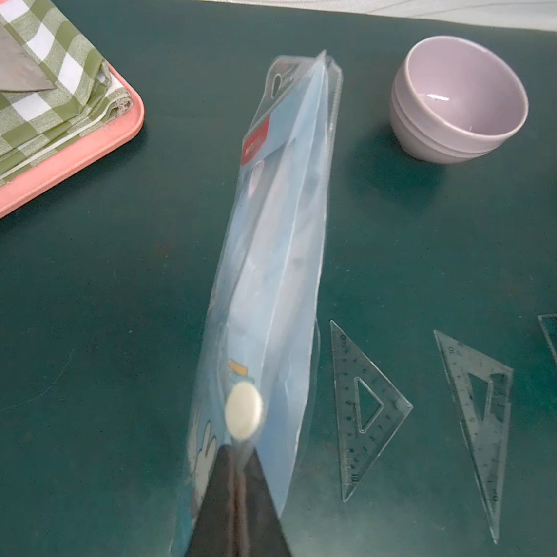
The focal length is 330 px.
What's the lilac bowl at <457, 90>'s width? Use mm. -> 113 millimeters
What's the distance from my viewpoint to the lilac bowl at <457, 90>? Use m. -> 0.317 meters
